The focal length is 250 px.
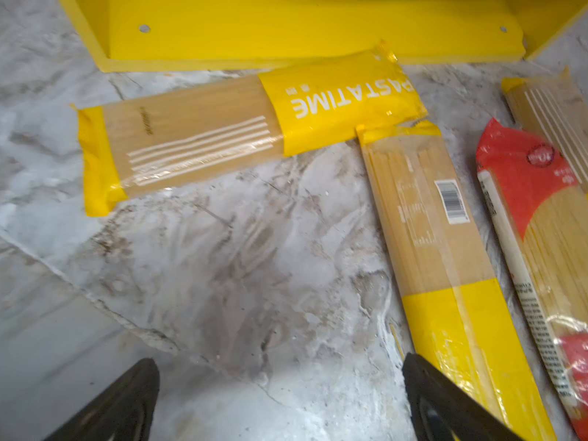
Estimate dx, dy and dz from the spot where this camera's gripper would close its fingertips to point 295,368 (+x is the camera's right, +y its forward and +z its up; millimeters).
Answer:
(6, 88, -47)

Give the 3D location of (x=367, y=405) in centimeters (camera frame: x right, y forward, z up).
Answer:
(5.4, 18.1, -12.9)

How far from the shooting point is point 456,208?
22.3 cm

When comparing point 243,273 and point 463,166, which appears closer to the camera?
point 243,273

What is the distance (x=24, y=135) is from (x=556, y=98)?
51.8 cm

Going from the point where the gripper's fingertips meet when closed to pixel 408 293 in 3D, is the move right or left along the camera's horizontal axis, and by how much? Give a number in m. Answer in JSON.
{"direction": "right", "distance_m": 0.096}

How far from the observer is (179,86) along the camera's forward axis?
0.240m

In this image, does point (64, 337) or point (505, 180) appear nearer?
point (64, 337)

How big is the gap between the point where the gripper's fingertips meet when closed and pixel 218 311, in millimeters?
105

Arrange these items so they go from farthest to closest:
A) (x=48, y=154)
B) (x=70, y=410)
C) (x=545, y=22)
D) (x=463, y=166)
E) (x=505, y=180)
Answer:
(x=545, y=22)
(x=463, y=166)
(x=505, y=180)
(x=48, y=154)
(x=70, y=410)

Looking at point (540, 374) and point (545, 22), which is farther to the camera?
point (545, 22)

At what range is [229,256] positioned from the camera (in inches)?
7.74

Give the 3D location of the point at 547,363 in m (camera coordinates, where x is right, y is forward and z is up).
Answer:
(0.210, 0.211, -0.110)

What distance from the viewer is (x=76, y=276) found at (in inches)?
6.77

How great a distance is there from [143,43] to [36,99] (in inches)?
4.04

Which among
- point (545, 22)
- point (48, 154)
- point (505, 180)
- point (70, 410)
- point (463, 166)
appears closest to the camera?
point (70, 410)

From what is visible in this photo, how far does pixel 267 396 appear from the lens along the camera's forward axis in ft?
0.560

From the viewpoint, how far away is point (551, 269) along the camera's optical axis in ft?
0.720

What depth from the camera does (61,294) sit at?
16.7 centimetres

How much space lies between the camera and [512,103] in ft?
0.990

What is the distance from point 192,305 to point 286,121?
6.18 inches

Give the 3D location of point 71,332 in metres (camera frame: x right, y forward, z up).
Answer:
(-0.154, 0.161, -0.072)

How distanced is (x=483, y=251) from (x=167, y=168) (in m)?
0.265

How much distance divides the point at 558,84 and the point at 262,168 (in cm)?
34.4

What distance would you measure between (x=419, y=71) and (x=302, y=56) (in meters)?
0.144

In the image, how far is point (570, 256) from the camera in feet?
0.720

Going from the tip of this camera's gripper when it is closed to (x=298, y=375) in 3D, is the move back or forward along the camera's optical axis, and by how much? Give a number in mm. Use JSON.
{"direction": "forward", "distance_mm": 87}
